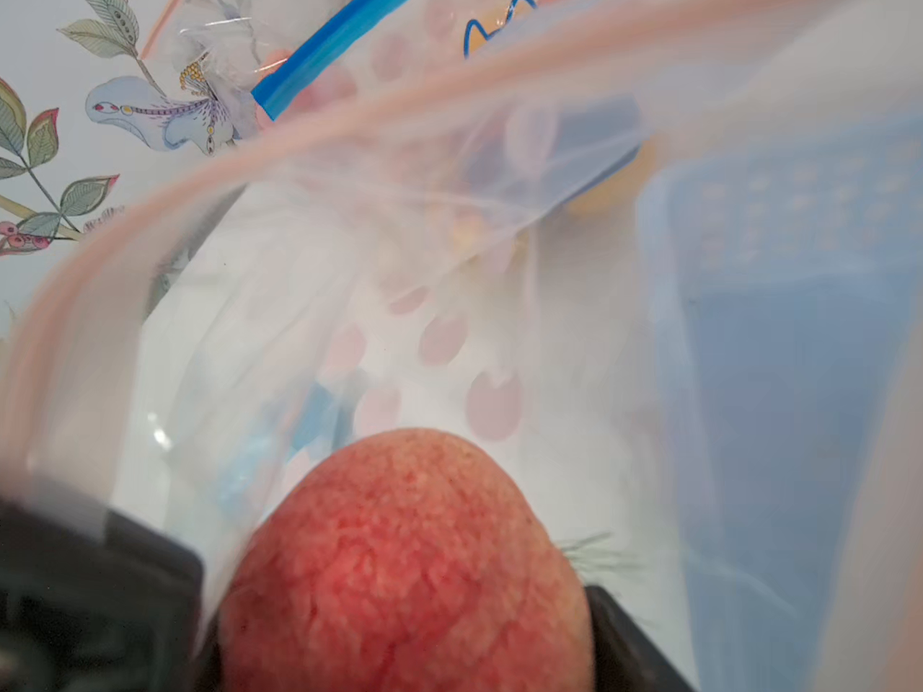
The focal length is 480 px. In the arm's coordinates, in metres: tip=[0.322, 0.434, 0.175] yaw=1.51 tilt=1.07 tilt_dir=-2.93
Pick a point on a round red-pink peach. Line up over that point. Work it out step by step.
Round red-pink peach: pixel (408, 602)
Spot straight below the gripper: (411, 617)
Gap right in the picture ≈ 0.012 m
Gap up in the picture ≈ 0.000 m
Picture right, in the arm's axes = (cos(yaw), sin(yaw)) = (cos(1.51), sin(1.51)) = (0.061, 0.998)
Picture up, in the arm's axes = (-sin(yaw), cos(yaw)) = (-0.998, 0.061)
Move = gap right × picture right + gap up × picture up = 0.012 × (0.061, 0.998) + 0.000 × (-0.998, 0.061) = (0.001, 0.012) m
New position = tip + move = (0.322, 0.434) + (0.001, 0.012) = (0.323, 0.446) m
Length of the move = √(0.001² + 0.012²) = 0.012 m
Lined up before moving (within 0.02 m)? 0.012 < 0.02, so yes
